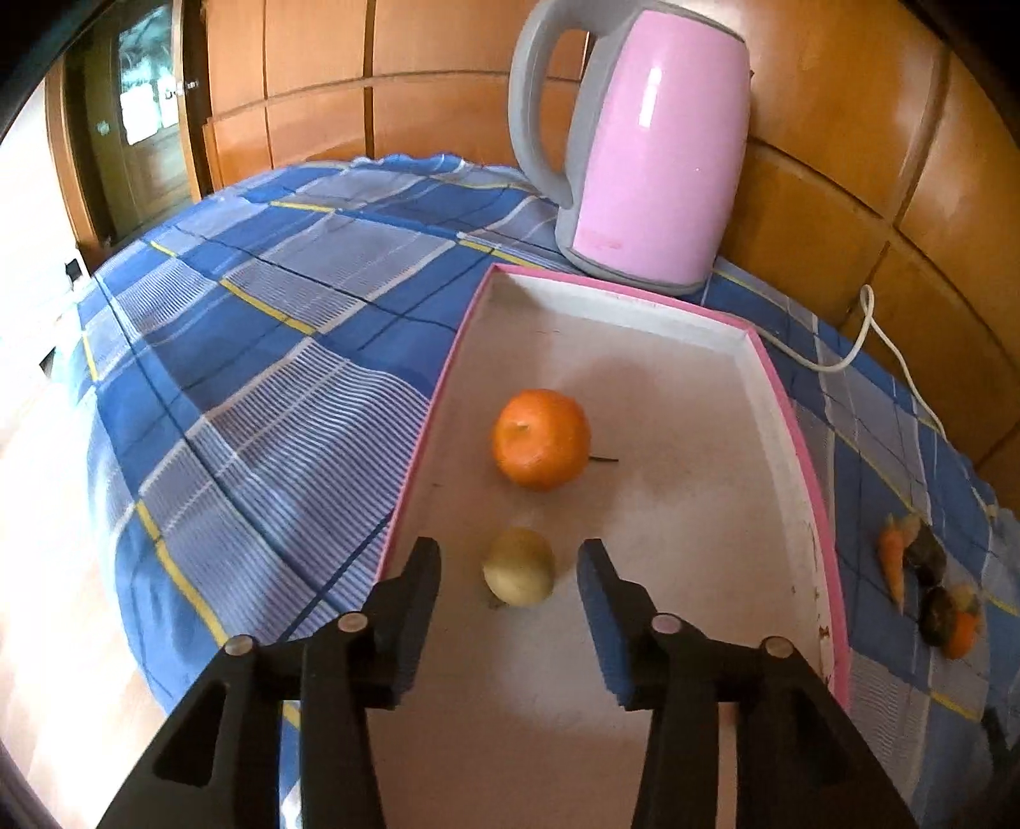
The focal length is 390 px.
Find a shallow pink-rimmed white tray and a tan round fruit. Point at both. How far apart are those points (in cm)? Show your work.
Shallow pink-rimmed white tray: at (508, 729), depth ≈ 11.1 cm
Tan round fruit: at (518, 568), depth ≈ 12.2 cm
Gap across the image ≈ 6.0 cm
Depth gap = 12.2 − 11.1 = 1.1 cm
Straight-line distance = √(gap across the image² + depth gap²) = √(6.0² + 1.1²) = 6.1 cm
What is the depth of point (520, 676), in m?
0.124
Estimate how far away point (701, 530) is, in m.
0.164
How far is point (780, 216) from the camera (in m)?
0.303
